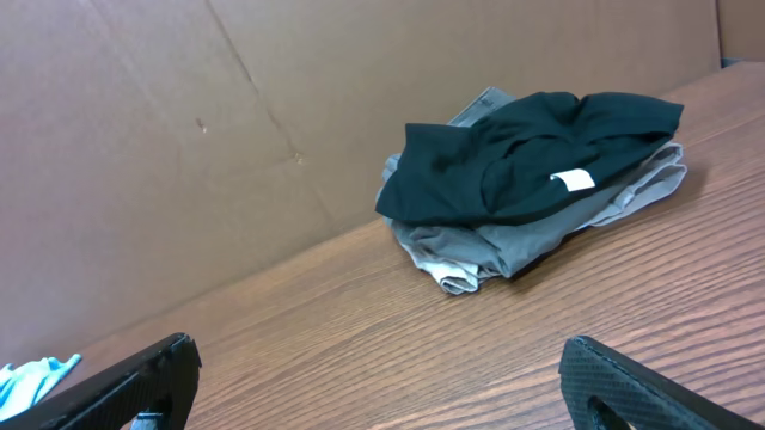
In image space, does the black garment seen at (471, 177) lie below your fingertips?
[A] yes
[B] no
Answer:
B
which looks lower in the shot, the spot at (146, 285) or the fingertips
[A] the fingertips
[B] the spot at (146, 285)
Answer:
A
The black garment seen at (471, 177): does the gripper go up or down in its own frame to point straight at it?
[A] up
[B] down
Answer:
B
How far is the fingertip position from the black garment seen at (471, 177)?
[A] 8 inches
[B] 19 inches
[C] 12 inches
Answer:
C
